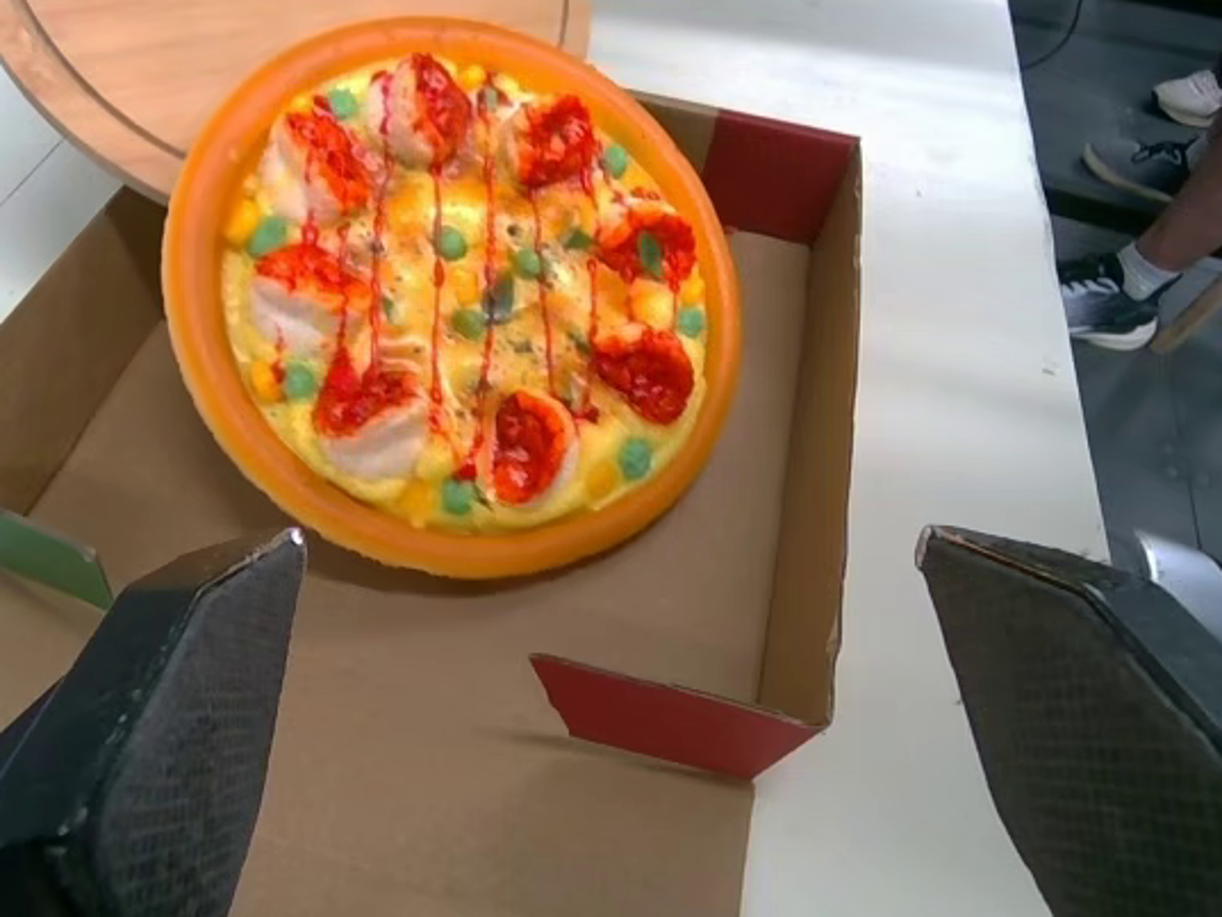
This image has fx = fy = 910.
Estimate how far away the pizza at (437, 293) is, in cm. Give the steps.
Physical size: about 13.9 cm
Endpoints: (221, 293), (704, 293)
Size in pixels = 704 - 221 = 483 px
Depth = focal length * physical size / size in pixels = 910 * 13.9 / 483 = 26.2 cm
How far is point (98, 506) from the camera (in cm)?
25.5
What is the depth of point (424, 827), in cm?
20.9
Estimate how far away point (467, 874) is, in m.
0.203
